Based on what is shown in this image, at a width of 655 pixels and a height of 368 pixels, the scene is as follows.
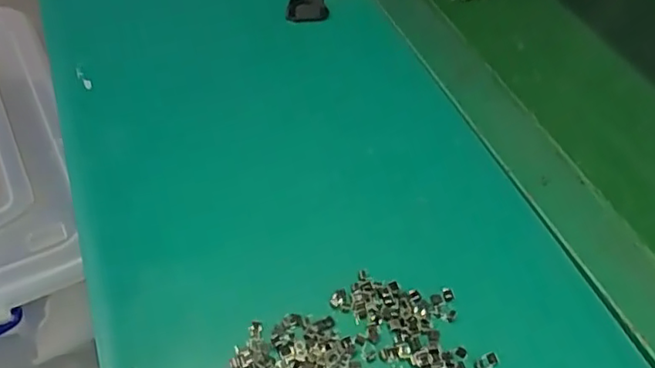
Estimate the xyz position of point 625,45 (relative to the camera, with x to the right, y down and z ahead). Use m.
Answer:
(0.304, -0.141, 0.611)

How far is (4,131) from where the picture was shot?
0.87m

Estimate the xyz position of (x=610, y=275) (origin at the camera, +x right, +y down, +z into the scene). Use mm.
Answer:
(185, 60, 391)

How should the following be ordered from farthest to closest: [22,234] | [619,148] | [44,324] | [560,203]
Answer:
[44,324] → [22,234] → [619,148] → [560,203]

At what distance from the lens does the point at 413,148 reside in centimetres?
42.6

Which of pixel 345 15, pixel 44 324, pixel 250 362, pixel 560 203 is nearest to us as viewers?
pixel 250 362

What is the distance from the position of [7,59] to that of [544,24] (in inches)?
37.19

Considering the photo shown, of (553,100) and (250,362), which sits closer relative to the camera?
(250,362)

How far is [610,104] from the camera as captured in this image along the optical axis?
51.5 centimetres

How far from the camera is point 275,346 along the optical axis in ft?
1.10

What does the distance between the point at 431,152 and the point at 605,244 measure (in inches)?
5.22

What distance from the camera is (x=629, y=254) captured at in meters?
0.41

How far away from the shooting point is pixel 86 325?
36.30 inches

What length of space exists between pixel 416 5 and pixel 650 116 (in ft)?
0.78

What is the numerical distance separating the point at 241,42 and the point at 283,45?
4.4 cm

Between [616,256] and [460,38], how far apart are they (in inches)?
10.06

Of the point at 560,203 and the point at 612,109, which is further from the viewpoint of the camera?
the point at 612,109

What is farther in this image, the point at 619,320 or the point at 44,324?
the point at 44,324

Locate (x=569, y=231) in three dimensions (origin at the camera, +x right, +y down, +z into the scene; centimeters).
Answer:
(16.5, 3.3, 40.8)

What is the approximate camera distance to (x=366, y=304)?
359 millimetres

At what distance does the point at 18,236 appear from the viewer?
774mm

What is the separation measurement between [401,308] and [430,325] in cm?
2.0

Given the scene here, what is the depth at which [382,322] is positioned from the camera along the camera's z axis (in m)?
0.35
